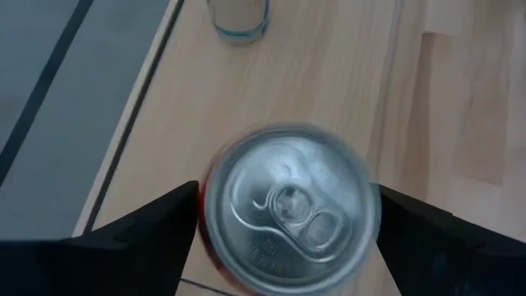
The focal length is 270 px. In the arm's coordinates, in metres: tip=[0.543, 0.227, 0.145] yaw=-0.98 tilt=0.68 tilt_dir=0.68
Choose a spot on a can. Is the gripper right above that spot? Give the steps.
Can: pixel (289, 198)
Where the gripper would land: (289, 196)
Error right in the image ~ -0.001 m
Error up in the image ~ -0.004 m
Image right, in the arm's axes = (cos(yaw), sin(yaw)) = (cos(-0.98), sin(-0.98)) = (0.557, -0.830)
Image up, in the arm's axes = (-sin(yaw), cos(yaw)) = (0.830, 0.557)
Move = error right * image right + error up * image up = -0.001 * (0.557, -0.830) + (-0.004) * (0.830, 0.557) = (-0.004, -0.001) m
Goal = tip + move = (0.543, 0.227) + (-0.004, -0.001) = (0.539, 0.226) m
Length of the move = sqrt((-0.004)**2 + (-0.001)**2) = 0.004 m
Lined up (within 0.02 m)? 0.004 < 0.02, so yes
